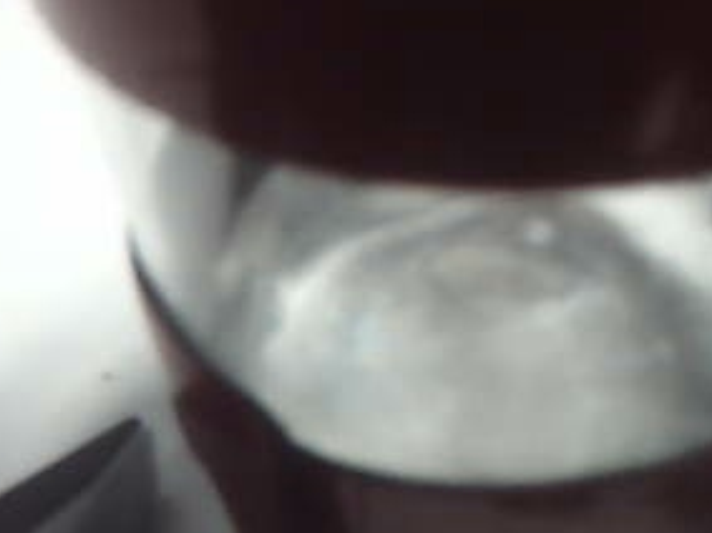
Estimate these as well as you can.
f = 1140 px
Operator: Which one is closer up, pixel (104, 172) or pixel (13, 411)? Tell me briefly.
Robot: Pixel (13, 411), it seems.
Operator: Find the distance between pixel (74, 390) and the camera. Answer in a sentence.
Robot: It's about 0.136 m away.
Operator: How far from the camera would you say pixel (16, 318) is? Tell me briefly.
Robot: Approximately 0.144 m.
Operator: Give me the range from the camera to pixel (51, 300). Tell me briefly.
Robot: Looks like 0.145 m.
Operator: how far away is pixel (61, 353) from the camera in this shot
Tell me briefly.
Robot: About 0.140 m from the camera.
